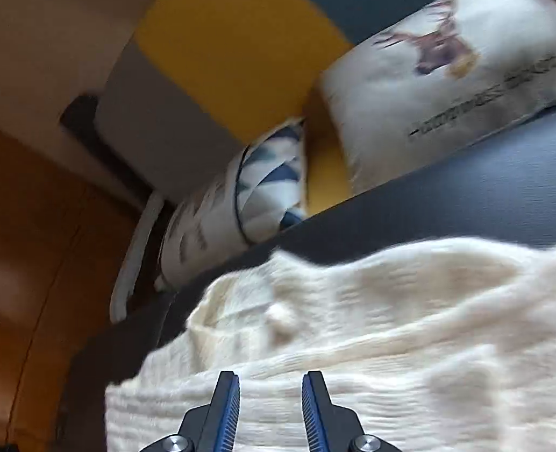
1. In this picture, how far from the camera is the pillow at (465, 71)? Reply in plain English.
From the lens, the pillow at (465, 71) is about 0.374 m away.
2. In this picture, how far from the camera is pixel (23, 271)? Reply in plain English.
From the lens, pixel (23, 271) is about 1.001 m away.
3. In this picture, how far from the camera is pixel (507, 331)? Reply in plain English.
From the lens, pixel (507, 331) is about 0.112 m away.
4. In this picture, how far from the camera is pixel (68, 214)? Reply in plain English.
From the lens, pixel (68, 214) is about 1.242 m away.
